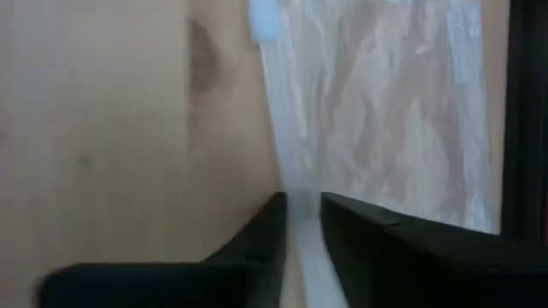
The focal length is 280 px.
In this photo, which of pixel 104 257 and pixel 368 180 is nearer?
pixel 104 257

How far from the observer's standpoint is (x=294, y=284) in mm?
109

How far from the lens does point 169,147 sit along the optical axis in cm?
8.8

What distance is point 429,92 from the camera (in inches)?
5.50

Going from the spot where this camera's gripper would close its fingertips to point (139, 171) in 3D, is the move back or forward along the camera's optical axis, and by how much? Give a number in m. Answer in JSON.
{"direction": "back", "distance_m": 0.025}

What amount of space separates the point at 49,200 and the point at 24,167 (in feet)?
0.034

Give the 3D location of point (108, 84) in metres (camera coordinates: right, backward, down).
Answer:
(-0.048, -0.079, -0.020)

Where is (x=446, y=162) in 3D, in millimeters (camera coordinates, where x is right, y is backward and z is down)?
(92, -148, 4)

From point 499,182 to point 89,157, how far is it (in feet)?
0.803

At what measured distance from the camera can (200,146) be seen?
9.3 cm

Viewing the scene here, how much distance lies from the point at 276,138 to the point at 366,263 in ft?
0.175

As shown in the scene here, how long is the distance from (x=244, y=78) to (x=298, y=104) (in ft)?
0.073

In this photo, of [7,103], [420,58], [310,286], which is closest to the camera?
[7,103]

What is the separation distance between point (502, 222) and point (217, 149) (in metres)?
0.217

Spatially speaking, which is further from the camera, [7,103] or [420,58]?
[420,58]

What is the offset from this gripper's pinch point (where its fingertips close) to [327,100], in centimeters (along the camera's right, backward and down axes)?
(1.0, -0.2, -4.1)

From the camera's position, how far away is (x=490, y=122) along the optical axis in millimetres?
189

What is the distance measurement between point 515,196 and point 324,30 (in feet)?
0.637

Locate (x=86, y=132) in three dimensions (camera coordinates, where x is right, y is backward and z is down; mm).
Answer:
(-53, -77, -7)

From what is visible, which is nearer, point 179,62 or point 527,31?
point 179,62

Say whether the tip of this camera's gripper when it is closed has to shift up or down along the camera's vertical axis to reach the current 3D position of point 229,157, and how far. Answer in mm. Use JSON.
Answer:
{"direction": "up", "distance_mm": 18}

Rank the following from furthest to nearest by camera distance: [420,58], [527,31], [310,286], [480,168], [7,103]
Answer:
[527,31]
[480,168]
[420,58]
[310,286]
[7,103]

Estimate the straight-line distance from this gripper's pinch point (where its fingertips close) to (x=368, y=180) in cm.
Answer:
3.4

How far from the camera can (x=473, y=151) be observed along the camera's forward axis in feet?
0.530

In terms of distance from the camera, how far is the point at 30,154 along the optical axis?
7.1 cm

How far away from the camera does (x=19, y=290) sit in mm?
71

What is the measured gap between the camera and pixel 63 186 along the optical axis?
0.075 metres
